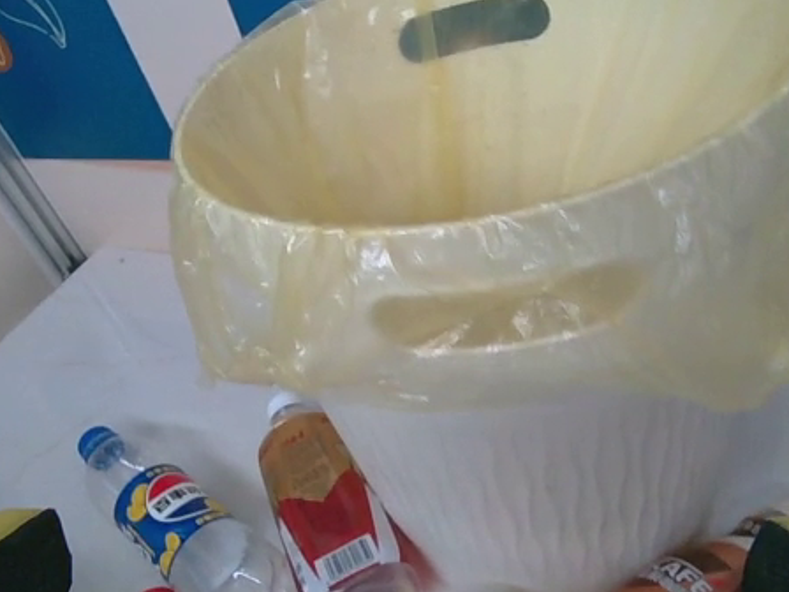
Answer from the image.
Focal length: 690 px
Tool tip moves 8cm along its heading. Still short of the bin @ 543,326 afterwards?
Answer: Yes
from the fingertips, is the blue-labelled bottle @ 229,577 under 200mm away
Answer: No
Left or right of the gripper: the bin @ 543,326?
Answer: It's right for the bin @ 543,326.
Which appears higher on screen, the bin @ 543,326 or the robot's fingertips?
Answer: In the image, the bin @ 543,326 appears higher than the robot's fingertips.
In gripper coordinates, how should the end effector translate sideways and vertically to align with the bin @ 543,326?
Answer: It's 4.4cm right and 3.3cm down.
